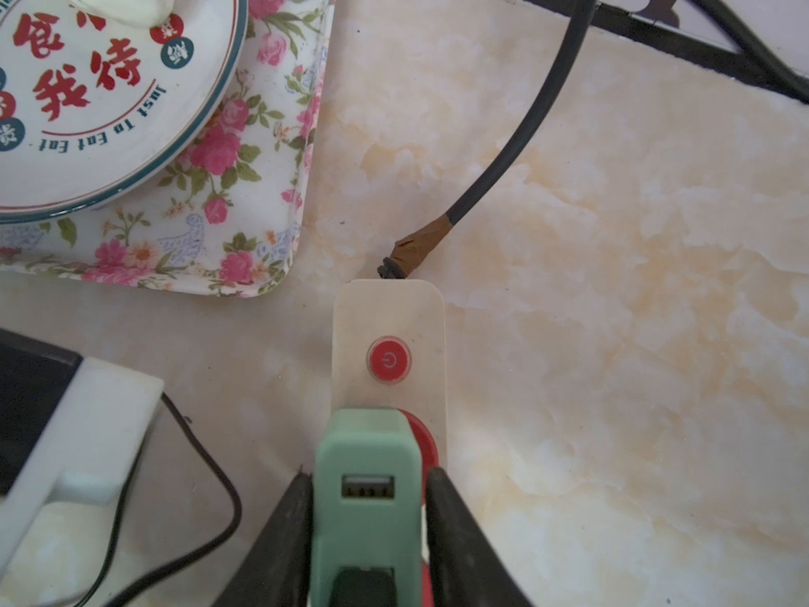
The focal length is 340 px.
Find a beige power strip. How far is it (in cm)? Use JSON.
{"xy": [386, 313], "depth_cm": 14.3}
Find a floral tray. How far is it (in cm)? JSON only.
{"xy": [230, 250], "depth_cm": 17.5}
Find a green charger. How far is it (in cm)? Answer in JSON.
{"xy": [366, 521], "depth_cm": 8.1}
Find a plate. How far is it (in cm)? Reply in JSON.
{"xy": [187, 106], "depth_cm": 17.2}
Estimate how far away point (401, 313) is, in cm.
14.3
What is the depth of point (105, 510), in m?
0.158
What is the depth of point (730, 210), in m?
0.181
